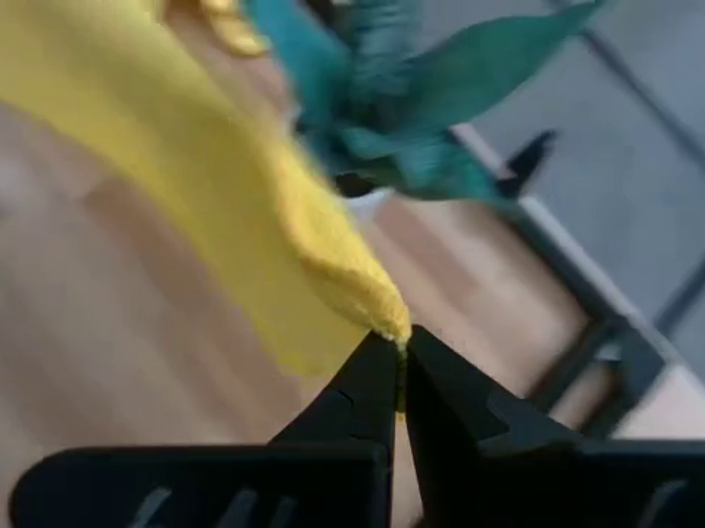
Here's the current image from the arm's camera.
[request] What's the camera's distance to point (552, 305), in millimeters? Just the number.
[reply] 450
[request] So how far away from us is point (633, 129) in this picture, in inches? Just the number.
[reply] 65.6
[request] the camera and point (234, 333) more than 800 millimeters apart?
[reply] No.
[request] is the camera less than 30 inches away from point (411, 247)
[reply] Yes.
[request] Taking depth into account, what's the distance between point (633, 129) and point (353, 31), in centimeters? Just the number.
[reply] 171.8
